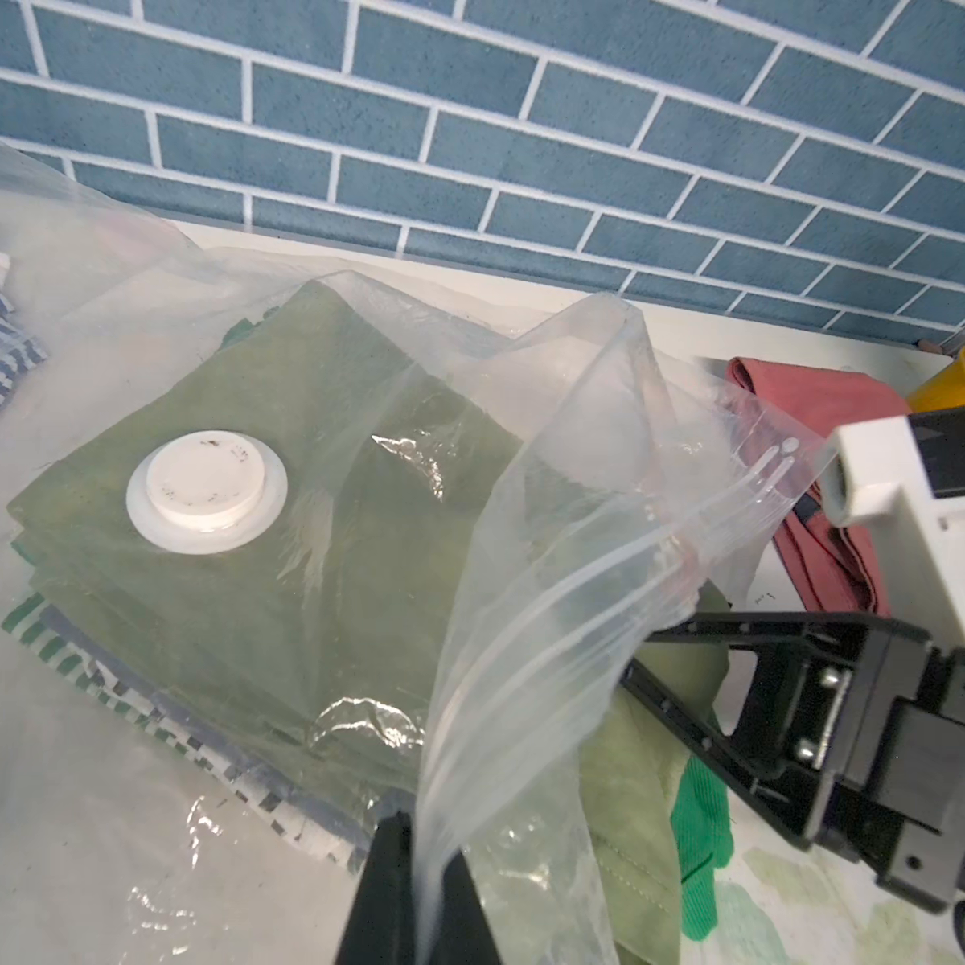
With the gripper opened to 100 mm, will the white valve at (204,490) fit between the fingers? Reply YES or NO.
Answer:
YES.
